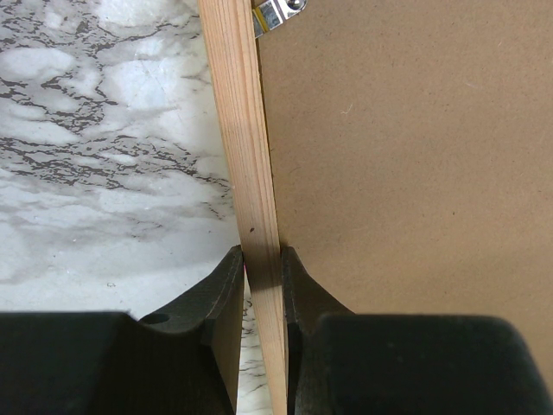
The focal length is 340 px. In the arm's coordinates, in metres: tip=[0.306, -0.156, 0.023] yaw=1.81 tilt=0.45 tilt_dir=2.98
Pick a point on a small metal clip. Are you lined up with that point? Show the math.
Small metal clip: pixel (270, 15)
Where the gripper would land: (264, 254)
Error right in the image ≈ 0.004 m
Error up in the image ≈ 0.092 m
Image right, in the arm's axes = (cos(yaw), sin(yaw)) = (cos(1.81), sin(1.81)) = (-0.237, 0.972)
Image up, in the arm's axes = (-sin(yaw), cos(yaw)) = (-0.972, -0.237)
Move = error right * image right + error up * image up = 0.004 * (-0.237, 0.972) + 0.092 * (-0.972, -0.237) = (-0.090, -0.018) m
Goal = tip + move = (0.306, -0.156) + (-0.090, -0.018) = (0.216, -0.174) m
Distance to move = sqrt((-0.090)^2 + (-0.018)^2) = 0.092 m
Lined up (within 0.02 m)? 0.092 >= 0.02, so no
